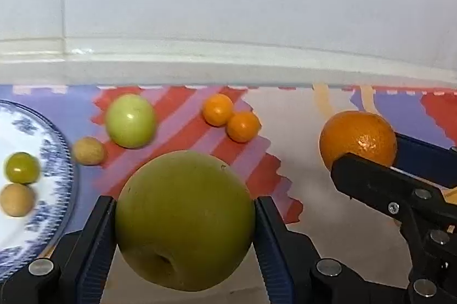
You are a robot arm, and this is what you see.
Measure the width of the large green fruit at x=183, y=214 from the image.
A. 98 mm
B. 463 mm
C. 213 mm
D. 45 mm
D. 45 mm
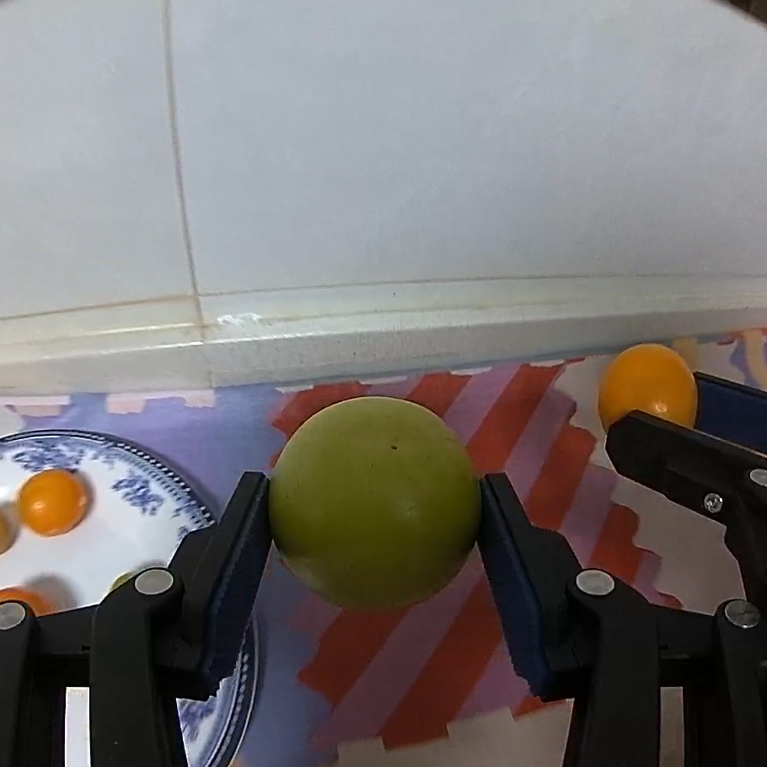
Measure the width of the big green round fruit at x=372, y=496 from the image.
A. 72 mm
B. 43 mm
B. 43 mm
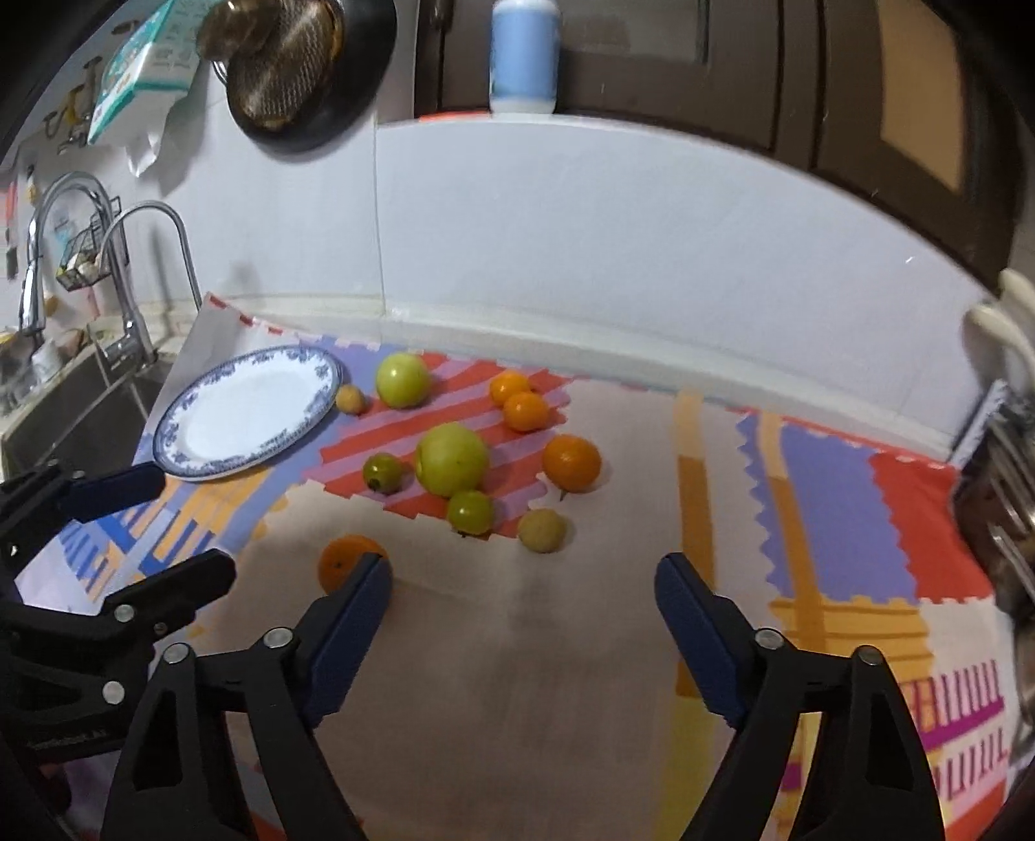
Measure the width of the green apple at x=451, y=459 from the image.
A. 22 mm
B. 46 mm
B. 46 mm
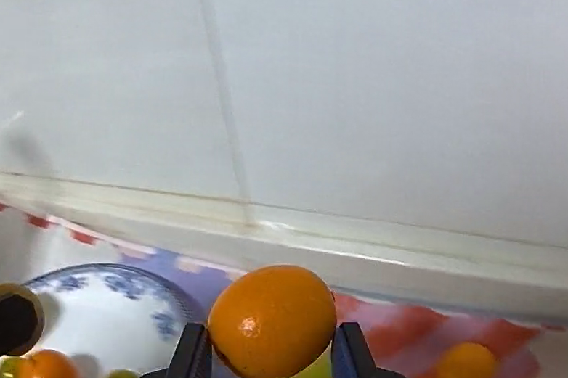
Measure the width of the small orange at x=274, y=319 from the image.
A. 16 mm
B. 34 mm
B. 34 mm
